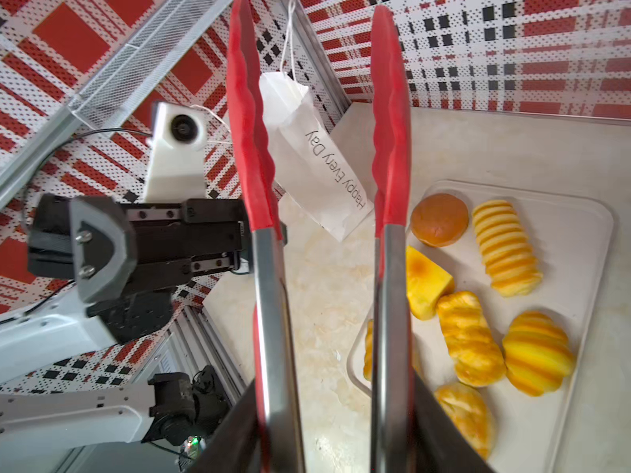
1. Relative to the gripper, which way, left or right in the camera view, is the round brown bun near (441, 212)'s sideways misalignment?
right
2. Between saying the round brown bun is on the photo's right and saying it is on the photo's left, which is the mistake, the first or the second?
the second
